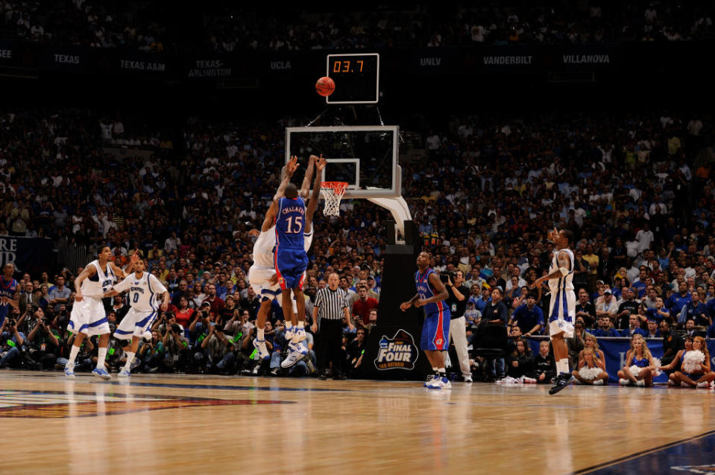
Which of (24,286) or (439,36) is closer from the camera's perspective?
(24,286)

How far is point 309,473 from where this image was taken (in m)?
4.88

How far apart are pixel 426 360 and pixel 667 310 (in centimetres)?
446

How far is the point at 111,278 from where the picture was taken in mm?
15125

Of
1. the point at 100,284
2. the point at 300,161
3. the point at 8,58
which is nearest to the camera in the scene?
the point at 100,284

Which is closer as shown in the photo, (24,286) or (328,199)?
(328,199)

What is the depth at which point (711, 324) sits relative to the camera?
1574 centimetres

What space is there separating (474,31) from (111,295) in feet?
56.0

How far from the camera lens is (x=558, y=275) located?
12156mm

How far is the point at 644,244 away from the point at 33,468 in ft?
59.4

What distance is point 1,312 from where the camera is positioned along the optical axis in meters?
20.0

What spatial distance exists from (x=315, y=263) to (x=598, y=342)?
752 centimetres

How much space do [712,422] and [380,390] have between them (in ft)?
17.4

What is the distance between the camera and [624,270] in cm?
1895

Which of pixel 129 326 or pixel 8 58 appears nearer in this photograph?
pixel 129 326

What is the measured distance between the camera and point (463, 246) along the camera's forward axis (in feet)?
69.6

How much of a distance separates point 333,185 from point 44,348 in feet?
25.8

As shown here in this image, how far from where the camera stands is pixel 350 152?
52.6 feet

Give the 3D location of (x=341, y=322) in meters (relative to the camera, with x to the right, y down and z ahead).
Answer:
(-0.29, 1.52, 16.50)

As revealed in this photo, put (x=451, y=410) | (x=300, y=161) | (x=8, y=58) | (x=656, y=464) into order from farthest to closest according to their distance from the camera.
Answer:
(x=8, y=58) → (x=300, y=161) → (x=451, y=410) → (x=656, y=464)

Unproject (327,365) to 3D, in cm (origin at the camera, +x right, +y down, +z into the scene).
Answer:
(-55, 235, 1703)

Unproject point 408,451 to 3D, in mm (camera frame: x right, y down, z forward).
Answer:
(321, 1356, 5855)

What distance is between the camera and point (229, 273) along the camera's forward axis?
2062 centimetres
